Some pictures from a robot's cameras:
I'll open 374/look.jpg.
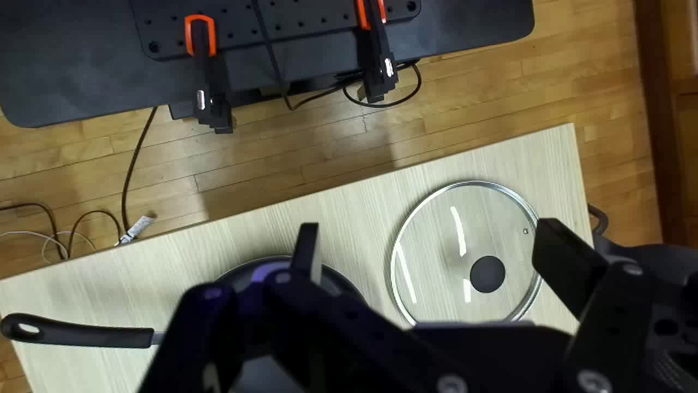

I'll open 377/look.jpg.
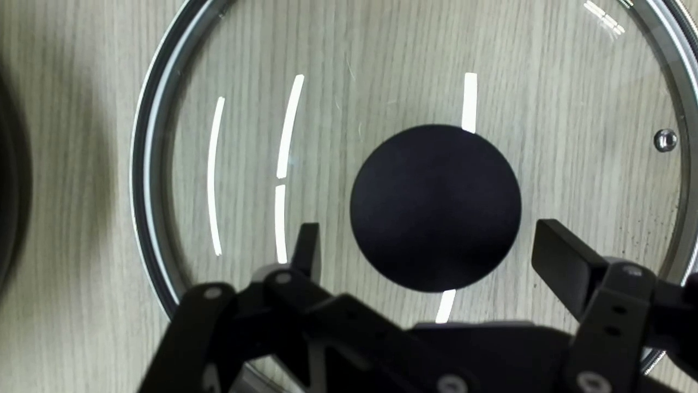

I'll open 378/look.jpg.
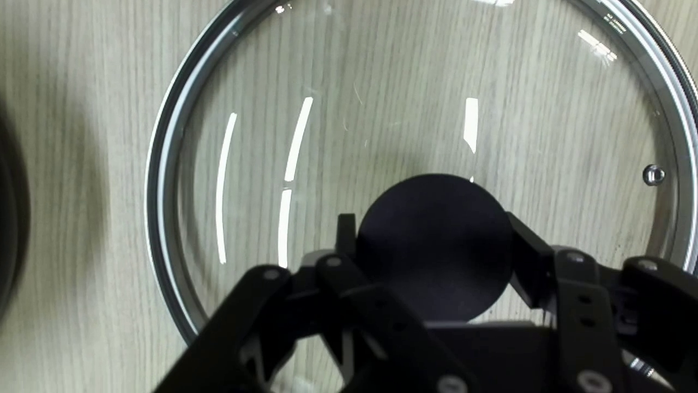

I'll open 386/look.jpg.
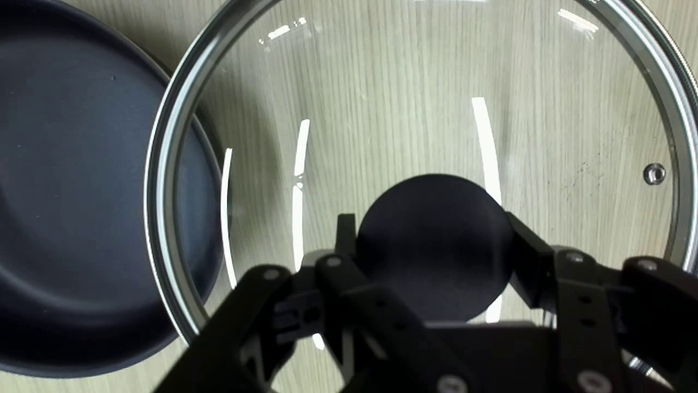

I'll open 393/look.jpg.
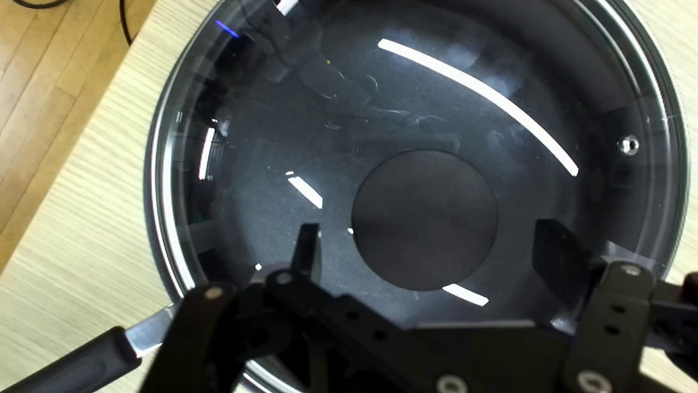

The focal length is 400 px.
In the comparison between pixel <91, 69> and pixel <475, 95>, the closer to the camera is pixel <475, 95>.
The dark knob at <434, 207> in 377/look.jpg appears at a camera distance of 0.134m.
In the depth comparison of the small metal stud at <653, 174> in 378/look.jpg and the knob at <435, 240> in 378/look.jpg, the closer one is the knob.
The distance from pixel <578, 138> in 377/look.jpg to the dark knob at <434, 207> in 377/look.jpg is 0.104m.
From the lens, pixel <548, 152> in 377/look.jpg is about 0.193m away.
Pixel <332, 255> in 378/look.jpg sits 0.126m from the camera.
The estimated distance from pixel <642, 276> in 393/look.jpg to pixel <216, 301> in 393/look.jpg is 0.119m.
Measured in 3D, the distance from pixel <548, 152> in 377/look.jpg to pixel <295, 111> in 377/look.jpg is 0.124m.
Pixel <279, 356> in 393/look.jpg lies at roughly 0.116m from the camera.
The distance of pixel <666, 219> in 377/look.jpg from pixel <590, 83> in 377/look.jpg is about 0.076m.
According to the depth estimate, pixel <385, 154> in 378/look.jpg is 0.209m from the camera.
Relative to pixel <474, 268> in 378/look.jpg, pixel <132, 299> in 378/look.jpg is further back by 0.086m.
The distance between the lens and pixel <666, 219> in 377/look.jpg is 0.194m.
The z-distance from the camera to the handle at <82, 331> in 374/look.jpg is 0.479m.
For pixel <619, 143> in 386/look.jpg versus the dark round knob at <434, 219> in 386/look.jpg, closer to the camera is the dark round knob at <434, 219> in 386/look.jpg.
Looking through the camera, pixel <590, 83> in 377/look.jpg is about 0.188m away.
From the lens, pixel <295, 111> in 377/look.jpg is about 0.195m away.
